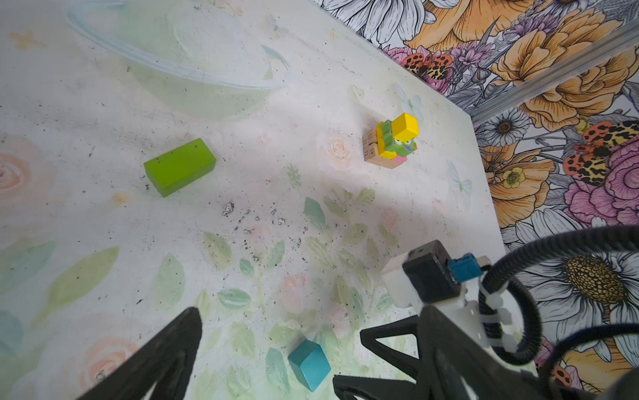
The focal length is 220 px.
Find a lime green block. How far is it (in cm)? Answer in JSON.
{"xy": [187, 163], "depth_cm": 23.5}
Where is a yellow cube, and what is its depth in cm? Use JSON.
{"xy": [404, 127], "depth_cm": 36.4}
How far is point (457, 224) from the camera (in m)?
0.528
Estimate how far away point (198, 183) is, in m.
0.263
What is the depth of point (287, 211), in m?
0.311
